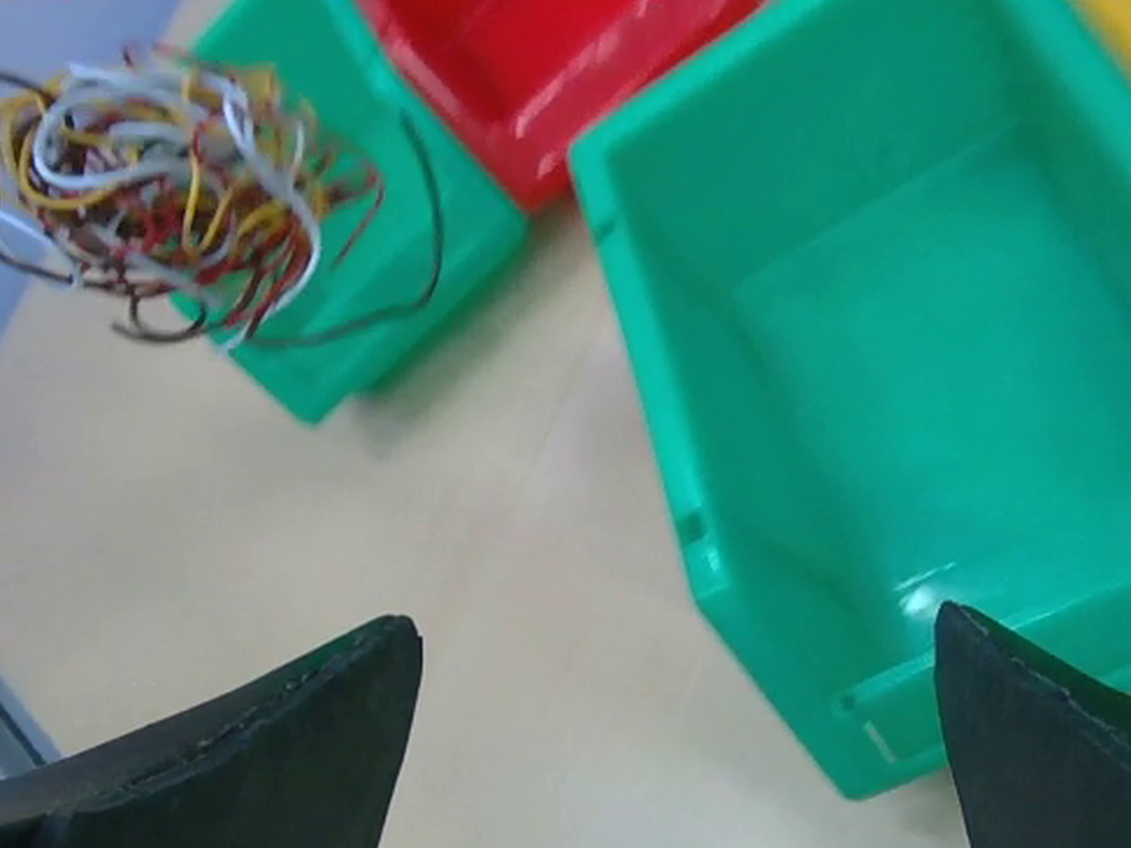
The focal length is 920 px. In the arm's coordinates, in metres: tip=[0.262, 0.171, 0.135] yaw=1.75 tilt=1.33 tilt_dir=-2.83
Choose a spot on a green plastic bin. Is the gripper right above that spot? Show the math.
Green plastic bin: at (967, 349)
Spot straight below the gripper: (812, 699)
Error right in the image ≈ 0.034 m
Error up in the image ≈ 0.105 m
Image right, in the arm's axes = (cos(yaw), sin(yaw)) = (cos(1.75), sin(1.75)) = (-0.178, 0.984)
Image up, in the arm's axes = (-sin(yaw), cos(yaw)) = (-0.984, -0.178)
Move = error right · image right + error up · image up = 0.034 · (-0.178, 0.984) + 0.105 · (-0.984, -0.178) = (-0.109, 0.015) m
New position = tip + move = (0.262, 0.171) + (-0.109, 0.015) = (0.153, 0.186) m
Distance to move = √((-0.109)² + 0.015²) = 0.110 m
Lined up (within 0.02 m)? 0.110 ≥ 0.02, so no
